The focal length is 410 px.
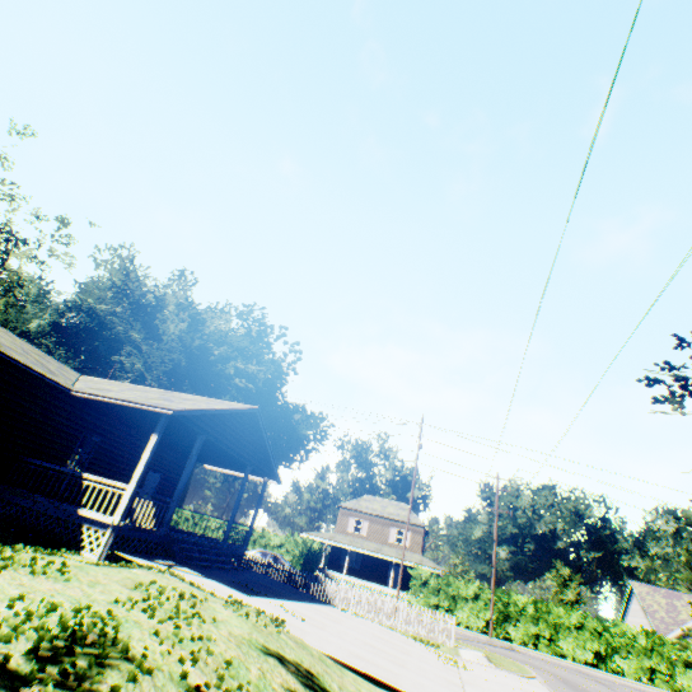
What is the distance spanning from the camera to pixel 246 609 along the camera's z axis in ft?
30.4

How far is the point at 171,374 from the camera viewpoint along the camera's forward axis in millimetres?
62409

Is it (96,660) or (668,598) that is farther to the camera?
(668,598)

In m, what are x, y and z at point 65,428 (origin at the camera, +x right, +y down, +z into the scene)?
(-10.84, 3.14, 15.57)

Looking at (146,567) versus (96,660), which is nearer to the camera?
(96,660)

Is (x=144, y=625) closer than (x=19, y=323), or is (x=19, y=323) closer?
(x=144, y=625)

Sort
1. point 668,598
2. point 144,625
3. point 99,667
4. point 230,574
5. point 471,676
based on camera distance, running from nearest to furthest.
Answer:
point 99,667 < point 144,625 < point 471,676 < point 230,574 < point 668,598

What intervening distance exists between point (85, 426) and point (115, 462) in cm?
261

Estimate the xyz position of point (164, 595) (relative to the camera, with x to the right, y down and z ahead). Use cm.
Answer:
(-356, 487, 812)

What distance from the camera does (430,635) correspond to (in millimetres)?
20431

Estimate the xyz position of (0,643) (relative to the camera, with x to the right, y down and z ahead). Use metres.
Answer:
(-3.60, 3.08, 4.30)

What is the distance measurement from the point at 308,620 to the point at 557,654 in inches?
1135

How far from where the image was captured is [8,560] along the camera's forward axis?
7.07 meters

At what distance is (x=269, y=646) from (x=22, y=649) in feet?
14.2

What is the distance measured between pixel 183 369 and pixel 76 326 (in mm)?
16766

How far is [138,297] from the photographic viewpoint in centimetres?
6973

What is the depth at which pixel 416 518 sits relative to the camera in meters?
49.8

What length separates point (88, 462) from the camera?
55.1 feet

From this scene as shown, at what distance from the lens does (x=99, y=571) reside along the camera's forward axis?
27.7 feet

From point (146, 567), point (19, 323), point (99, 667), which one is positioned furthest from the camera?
point (19, 323)

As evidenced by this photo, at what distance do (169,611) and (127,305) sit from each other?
225ft

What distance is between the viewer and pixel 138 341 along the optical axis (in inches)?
2437

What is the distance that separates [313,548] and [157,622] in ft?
126
